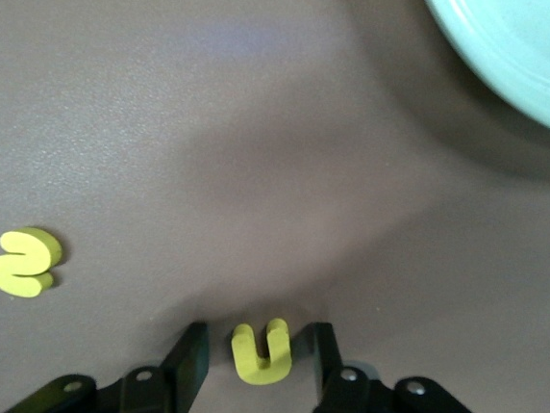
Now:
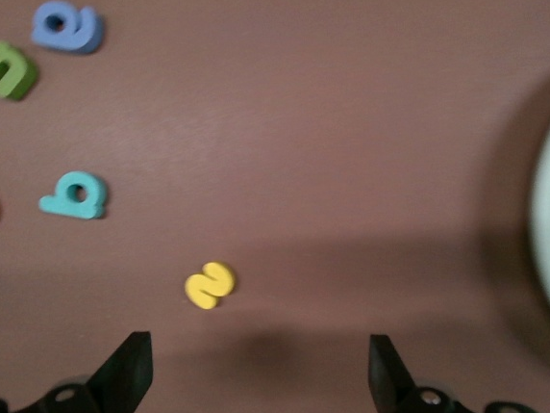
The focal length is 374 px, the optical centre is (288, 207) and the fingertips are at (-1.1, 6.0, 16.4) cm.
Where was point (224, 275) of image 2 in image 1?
[34, 242]
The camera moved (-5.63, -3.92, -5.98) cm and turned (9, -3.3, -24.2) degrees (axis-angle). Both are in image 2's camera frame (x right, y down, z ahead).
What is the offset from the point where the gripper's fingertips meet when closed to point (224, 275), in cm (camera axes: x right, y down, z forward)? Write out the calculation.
In image 1: (34, 242)
Lens distortion: small
With the camera's turn undone = (34, 242) rotated by (-9, 3.3, 24.2) degrees = (58, 198)
Disparity in x = 58 - 224 = -166 px
Pixels from centre = 58 - 288 = -230 px
Depth = (focal length × move right - pixels from centre × move ahead) / disparity = (374 × (-5.63) - (-230) × (-5.98)) / (-166) = (-2105.62 - 1375.4) / (-166) = -3481.02 / (-166) = 21.0 cm
Right of the camera = (x - centre x) × depth / focal length = (224 - 288) × 21.0 / 374 = -3.6 cm
Down from the camera = (y - centre y) × depth / focal length = (275 - 207) × 21.0 / 374 = 3.8 cm
Offset = (right, down, depth) - fingertips = (-3.6, 3.8, 21.0) - (-1.1, 6.0, 16.4) = (-2.5, -2.2, 4.6) cm
If I closed now, would that point be between the fingertips? no
